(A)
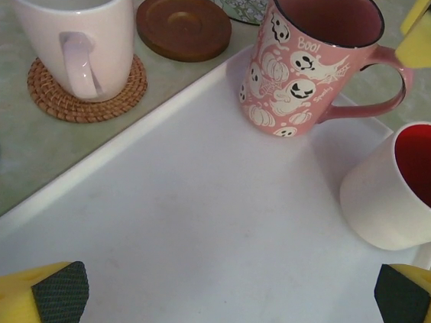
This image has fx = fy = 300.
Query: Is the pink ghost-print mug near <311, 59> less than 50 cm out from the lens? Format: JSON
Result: {"value": true}
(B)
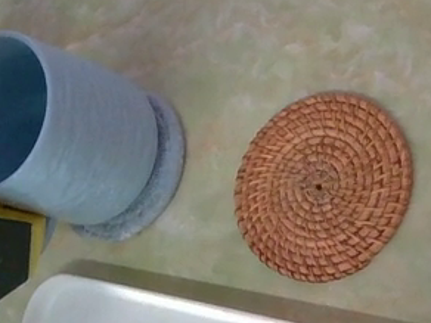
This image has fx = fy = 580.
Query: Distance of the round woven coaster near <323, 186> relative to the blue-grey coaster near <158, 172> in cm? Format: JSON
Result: {"value_cm": 11.9}
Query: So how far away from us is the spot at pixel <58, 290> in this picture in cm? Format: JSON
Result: {"value_cm": 40.9}
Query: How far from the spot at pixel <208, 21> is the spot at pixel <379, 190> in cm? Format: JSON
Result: {"value_cm": 17.9}
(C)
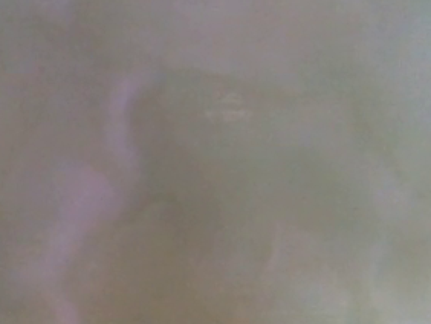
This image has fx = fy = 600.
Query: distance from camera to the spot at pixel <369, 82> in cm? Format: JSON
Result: {"value_cm": 8.8}
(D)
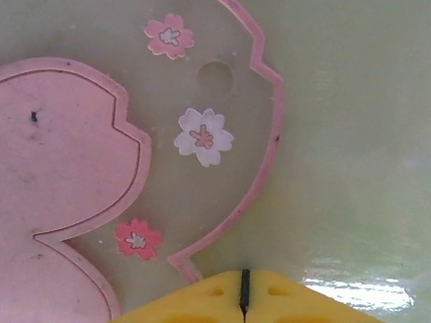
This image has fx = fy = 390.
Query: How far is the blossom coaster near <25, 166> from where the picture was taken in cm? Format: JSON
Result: {"value_cm": 7.9}
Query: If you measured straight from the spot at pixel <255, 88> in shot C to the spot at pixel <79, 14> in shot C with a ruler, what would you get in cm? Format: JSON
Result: {"value_cm": 2.5}
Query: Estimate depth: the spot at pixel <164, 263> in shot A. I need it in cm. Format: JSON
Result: {"value_cm": 22.5}
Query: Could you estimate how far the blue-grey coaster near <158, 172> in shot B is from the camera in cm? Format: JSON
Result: {"value_cm": 38.5}
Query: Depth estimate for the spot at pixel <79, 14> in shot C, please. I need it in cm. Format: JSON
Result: {"value_cm": 7.6}
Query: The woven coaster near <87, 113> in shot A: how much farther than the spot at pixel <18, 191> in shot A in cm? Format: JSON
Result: {"value_cm": 3.8}
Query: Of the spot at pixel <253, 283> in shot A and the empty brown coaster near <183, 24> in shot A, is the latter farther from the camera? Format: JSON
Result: {"value": true}
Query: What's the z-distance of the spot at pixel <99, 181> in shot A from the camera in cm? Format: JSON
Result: {"value_cm": 24.8}
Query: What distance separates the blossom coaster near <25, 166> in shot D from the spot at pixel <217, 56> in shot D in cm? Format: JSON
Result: {"value_cm": 4.4}
